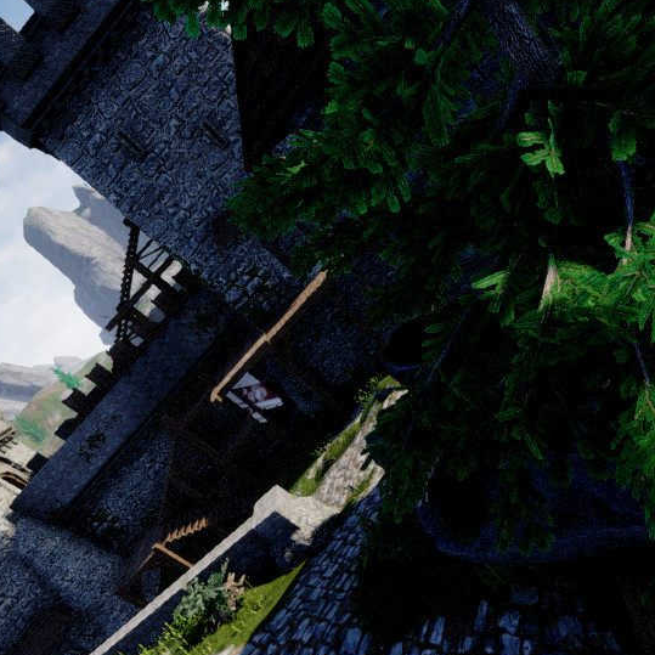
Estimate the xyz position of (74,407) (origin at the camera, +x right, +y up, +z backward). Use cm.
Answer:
(-1535, -488, -2249)

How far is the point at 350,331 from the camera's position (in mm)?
21684

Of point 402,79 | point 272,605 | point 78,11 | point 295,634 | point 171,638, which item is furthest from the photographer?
point 78,11

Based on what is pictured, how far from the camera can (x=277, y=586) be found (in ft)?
33.3

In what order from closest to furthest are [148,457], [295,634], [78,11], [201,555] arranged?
[295,634] < [78,11] < [201,555] < [148,457]

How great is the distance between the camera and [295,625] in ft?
25.2

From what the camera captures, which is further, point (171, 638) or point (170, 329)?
point (170, 329)

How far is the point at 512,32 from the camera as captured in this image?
224cm

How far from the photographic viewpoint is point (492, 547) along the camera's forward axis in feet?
12.3

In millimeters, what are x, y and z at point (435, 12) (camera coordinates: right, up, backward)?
(552, 1627, -2123)

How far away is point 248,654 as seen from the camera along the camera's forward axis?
7.61m

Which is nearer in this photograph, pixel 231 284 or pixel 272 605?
pixel 272 605

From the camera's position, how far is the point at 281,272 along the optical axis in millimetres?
20926

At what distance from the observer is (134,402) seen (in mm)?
22390

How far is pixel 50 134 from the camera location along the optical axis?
1774cm

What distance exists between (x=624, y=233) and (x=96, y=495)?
93.9 feet

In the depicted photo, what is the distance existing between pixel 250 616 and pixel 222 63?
21.9m

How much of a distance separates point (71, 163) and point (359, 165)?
71.2 ft

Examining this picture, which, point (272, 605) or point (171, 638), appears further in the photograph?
point (171, 638)

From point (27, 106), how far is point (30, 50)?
2177 millimetres

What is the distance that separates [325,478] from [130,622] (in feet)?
26.5

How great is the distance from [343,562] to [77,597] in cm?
2156

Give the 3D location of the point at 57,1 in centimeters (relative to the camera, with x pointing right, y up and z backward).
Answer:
(-1127, 1351, -1608)
